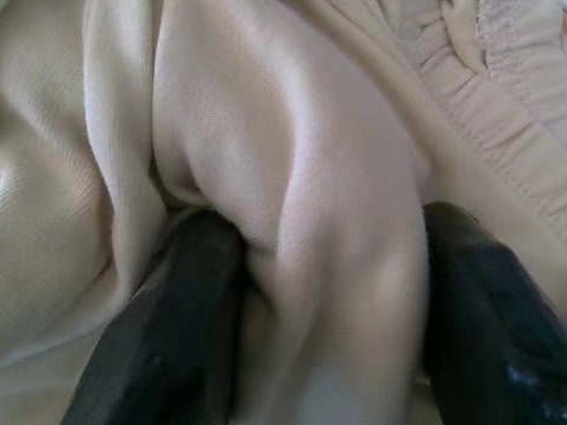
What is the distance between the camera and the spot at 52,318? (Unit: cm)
7.6 centimetres.

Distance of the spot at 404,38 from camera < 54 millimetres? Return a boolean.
False

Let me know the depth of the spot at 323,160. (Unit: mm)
68 millimetres.

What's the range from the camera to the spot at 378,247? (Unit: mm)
71 millimetres.

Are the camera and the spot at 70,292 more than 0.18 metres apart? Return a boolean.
False

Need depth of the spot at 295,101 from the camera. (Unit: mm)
70 millimetres.

